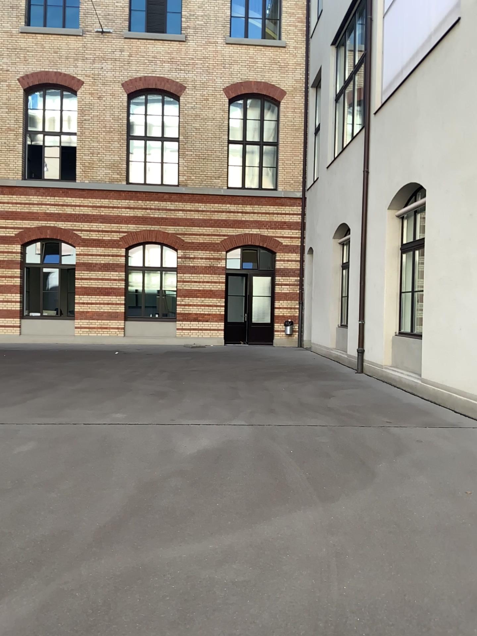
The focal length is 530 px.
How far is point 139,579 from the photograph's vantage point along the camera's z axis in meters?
2.61

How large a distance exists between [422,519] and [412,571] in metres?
0.71

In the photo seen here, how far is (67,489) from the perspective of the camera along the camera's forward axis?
378 centimetres

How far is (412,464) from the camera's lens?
4.49 meters

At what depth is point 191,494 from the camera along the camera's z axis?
146 inches

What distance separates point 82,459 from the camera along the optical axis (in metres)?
4.42

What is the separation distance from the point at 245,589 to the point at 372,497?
149cm

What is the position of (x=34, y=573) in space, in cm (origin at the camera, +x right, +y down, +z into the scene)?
(-102, 128, 264)

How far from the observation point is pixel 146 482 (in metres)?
3.95

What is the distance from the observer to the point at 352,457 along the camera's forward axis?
463 cm

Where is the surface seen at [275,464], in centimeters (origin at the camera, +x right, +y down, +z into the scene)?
(30, 123, 441)

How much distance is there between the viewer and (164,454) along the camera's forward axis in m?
4.61

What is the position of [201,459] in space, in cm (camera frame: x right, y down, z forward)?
(-32, 122, 449)

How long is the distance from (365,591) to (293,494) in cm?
126

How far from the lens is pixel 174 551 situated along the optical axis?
2.89 m
